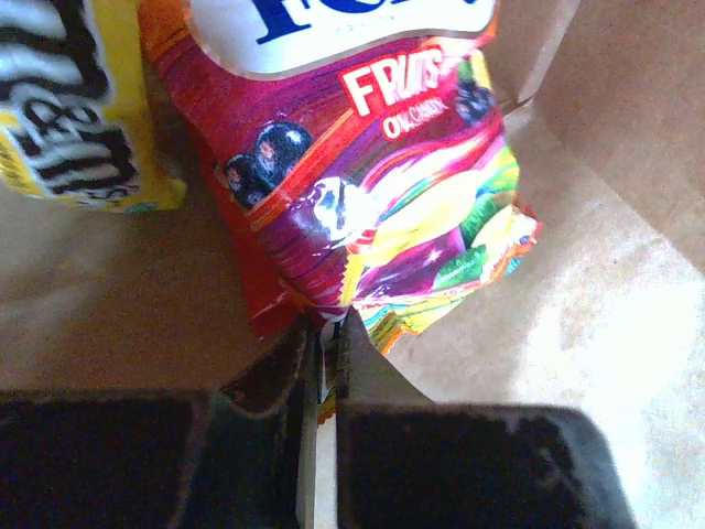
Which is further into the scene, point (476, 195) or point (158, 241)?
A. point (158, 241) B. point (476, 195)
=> A
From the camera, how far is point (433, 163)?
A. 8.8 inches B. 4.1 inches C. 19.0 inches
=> B
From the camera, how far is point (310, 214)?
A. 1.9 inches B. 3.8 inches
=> B
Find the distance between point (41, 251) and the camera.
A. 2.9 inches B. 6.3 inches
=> B
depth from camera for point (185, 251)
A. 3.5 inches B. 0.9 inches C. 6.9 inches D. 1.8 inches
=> C
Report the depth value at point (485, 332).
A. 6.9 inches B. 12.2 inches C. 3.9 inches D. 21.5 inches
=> A
